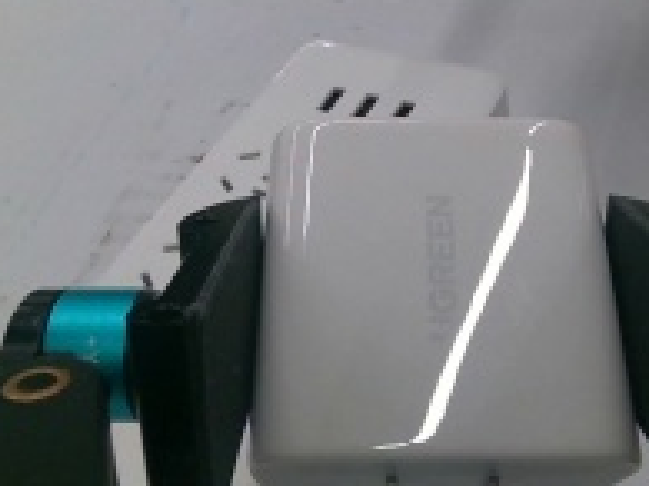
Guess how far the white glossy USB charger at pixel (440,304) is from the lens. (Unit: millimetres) 80 millimetres
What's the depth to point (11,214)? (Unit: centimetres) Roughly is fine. 31 centimetres
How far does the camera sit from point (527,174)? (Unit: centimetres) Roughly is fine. 9 centimetres
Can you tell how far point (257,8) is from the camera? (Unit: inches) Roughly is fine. 14 inches
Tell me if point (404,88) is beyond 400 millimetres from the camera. no
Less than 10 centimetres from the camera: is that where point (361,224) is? yes
